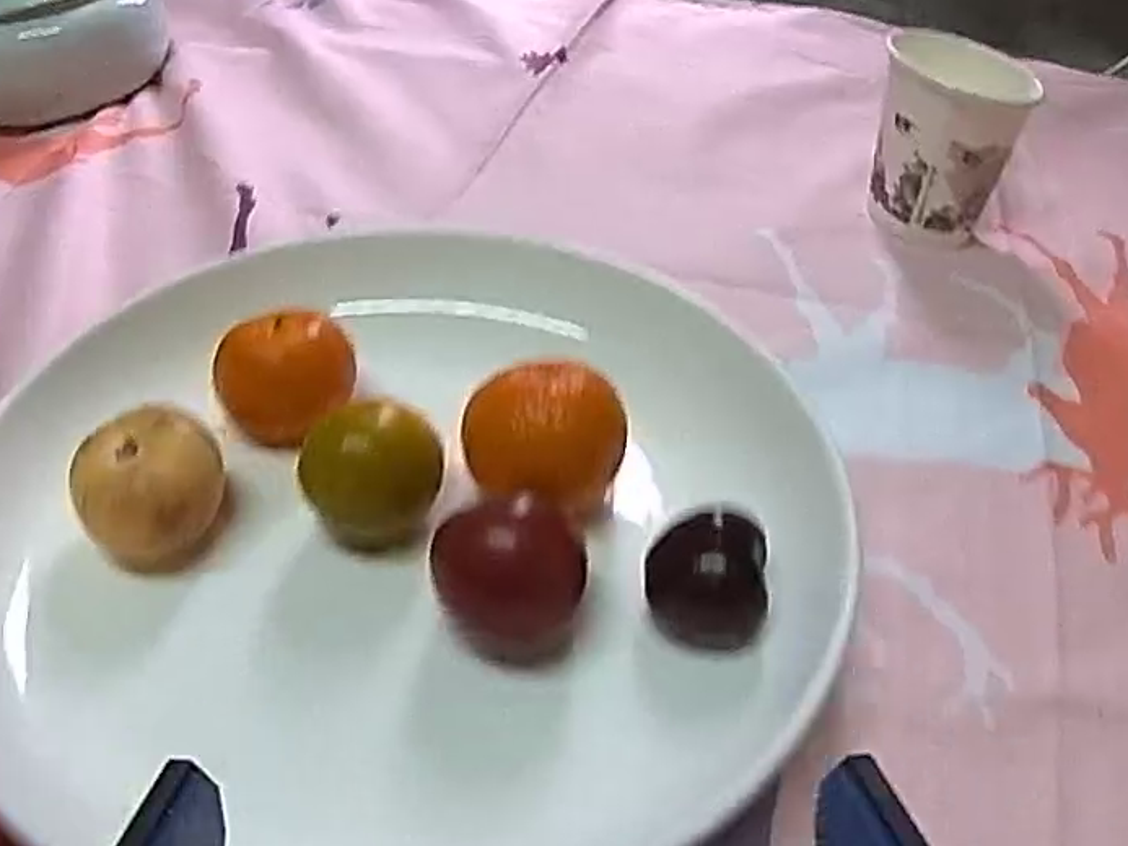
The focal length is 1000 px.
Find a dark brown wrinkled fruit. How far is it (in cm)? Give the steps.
Location: (705, 565)
Edges: (706, 510), (706, 648)
Size in the image = 648 - 510 = 138 px
Physical size: about 3.5 cm
Depth = focal length * physical size / size in the image = 1000 * 3.5 / 138 = 25.4 cm
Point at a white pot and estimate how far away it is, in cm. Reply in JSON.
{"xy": [64, 36], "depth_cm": 48.5}
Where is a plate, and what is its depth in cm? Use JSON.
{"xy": [417, 793], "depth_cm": 23.0}
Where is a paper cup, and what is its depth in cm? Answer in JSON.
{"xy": [959, 103], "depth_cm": 35.4}
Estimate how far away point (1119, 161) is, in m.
0.468
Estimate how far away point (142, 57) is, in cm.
53.0
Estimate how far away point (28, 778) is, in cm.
21.0
